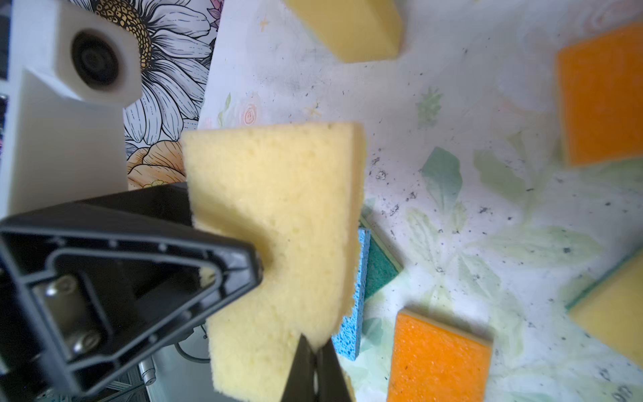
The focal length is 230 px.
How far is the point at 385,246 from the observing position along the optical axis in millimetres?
225

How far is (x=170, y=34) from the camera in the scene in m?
0.436

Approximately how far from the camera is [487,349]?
165mm

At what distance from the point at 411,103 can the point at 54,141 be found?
0.799 ft

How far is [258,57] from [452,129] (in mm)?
316

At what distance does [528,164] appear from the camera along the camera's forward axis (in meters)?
0.163

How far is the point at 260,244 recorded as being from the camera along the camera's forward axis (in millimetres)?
86

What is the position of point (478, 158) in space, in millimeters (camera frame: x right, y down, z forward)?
(132, -41, 182)

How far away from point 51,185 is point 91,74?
0.155 feet

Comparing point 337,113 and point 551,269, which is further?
point 337,113

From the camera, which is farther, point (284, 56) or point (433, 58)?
point (284, 56)

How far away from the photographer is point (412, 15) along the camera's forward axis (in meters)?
0.215

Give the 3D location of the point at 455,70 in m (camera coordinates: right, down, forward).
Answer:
(0.120, -0.114, 0.193)

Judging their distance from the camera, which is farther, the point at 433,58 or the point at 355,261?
the point at 433,58

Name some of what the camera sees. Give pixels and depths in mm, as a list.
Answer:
- yellow sponge [278,181]: 79 mm

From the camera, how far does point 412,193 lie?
0.700 ft

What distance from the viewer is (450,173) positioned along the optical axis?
194 mm

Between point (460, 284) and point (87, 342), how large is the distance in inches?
9.13
